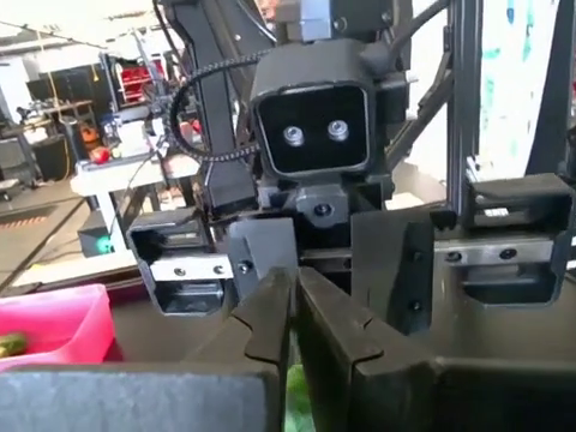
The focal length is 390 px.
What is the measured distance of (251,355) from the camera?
0.197 ft

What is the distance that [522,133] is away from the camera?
7.928 ft

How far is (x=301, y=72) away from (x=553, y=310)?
0.414 metres

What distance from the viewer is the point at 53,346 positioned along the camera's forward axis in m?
0.456

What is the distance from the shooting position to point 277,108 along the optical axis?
14.8 cm

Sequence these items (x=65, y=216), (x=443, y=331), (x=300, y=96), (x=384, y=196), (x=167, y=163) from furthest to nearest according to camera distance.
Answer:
(x=65, y=216)
(x=167, y=163)
(x=443, y=331)
(x=384, y=196)
(x=300, y=96)

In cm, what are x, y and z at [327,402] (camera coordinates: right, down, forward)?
(0.7, 3.6, 7.4)

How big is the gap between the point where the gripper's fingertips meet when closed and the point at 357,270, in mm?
48

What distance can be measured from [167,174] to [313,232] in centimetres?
142.8

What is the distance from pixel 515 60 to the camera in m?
2.330

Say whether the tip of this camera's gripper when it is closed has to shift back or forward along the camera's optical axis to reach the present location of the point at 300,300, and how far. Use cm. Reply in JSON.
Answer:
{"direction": "back", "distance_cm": 1.9}

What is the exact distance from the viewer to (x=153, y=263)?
180 millimetres

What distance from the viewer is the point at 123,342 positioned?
455 mm

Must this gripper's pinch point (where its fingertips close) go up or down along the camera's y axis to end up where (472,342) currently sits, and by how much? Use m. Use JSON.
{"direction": "down", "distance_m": 0.104}

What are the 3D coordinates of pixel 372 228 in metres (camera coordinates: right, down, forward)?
(0.031, 0.005, 0.147)

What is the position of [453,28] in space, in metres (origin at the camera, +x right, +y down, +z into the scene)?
(0.210, -0.241, 0.514)

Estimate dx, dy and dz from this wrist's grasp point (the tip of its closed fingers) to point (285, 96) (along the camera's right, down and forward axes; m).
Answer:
(-0.003, -0.064, 0.035)

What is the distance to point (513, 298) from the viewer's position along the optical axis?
0.547 ft

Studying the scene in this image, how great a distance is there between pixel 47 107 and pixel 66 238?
1.982 metres

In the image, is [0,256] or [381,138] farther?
[0,256]

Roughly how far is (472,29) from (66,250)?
3157 mm

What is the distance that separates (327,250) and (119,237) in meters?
1.594

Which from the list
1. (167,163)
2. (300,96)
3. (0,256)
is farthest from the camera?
(0,256)

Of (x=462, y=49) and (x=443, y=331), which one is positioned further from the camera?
(x=462, y=49)

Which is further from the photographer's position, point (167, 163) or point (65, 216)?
point (65, 216)

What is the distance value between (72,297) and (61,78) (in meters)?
4.705

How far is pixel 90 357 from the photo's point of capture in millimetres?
397
